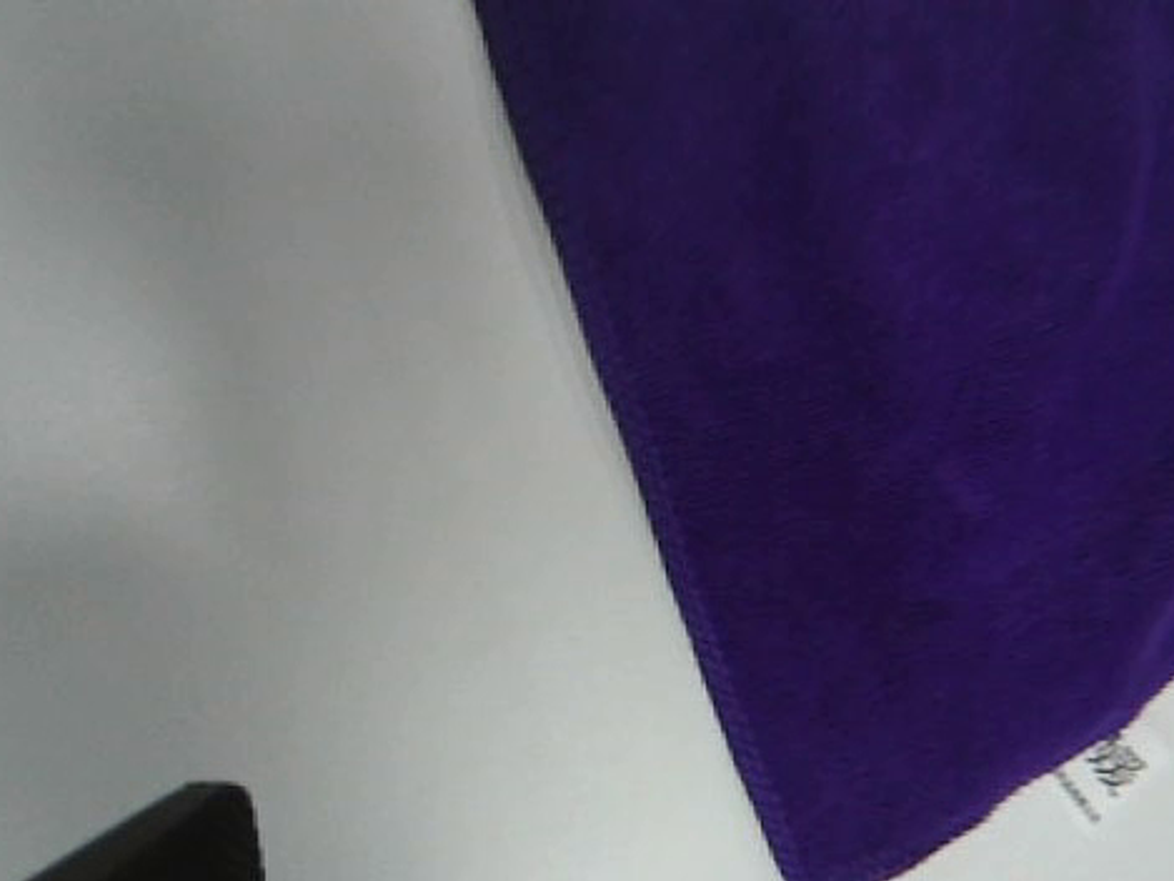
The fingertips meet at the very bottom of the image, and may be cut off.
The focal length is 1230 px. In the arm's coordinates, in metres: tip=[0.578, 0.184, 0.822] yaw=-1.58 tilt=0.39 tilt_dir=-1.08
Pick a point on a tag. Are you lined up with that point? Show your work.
Tag: pixel (1107, 774)
Going straight down, the gripper lands at: (552, 624)
Gap right in the picture ~ 0.119 m
Gap up in the picture ~ -0.041 m
Picture right, in the arm's axes = (cos(yaw), sin(yaw)) = (cos(-1.58), sin(-1.58)) = (-0.009, -1.000)
Picture up, in the arm's axes = (-sin(yaw), cos(yaw)) = (1.000, -0.009)
Move = gap right * picture right + gap up * picture up = 0.119 * (-0.009, -1.000) + (-0.041) * (1.000, -0.009) = (-0.042, -0.119) m
New position = tip + move = (0.578, 0.184) + (-0.042, -0.119) = (0.536, 0.065) m
Distance to move = sqrt((-0.042)**2 + (-0.119)**2) = 0.126 m
Lined up (within 0.02 m)? 0.126 >= 0.02, so no
